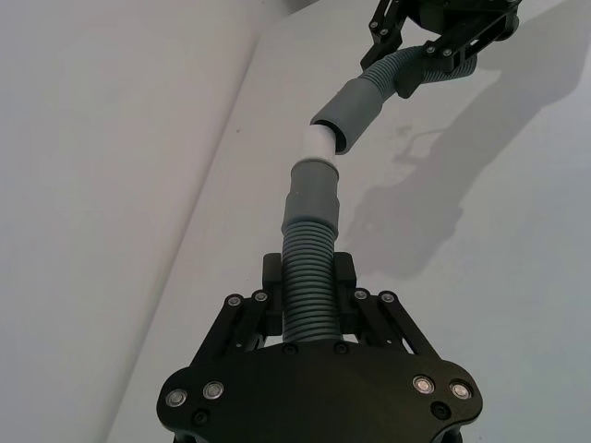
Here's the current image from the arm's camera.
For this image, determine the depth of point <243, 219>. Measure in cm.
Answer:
40 cm.
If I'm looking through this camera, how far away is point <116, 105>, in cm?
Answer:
41 cm.
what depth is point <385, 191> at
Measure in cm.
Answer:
35 cm.
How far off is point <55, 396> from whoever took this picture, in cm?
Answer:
32 cm.
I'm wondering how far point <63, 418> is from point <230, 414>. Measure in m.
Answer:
0.33 m.
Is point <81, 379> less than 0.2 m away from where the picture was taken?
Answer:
No.
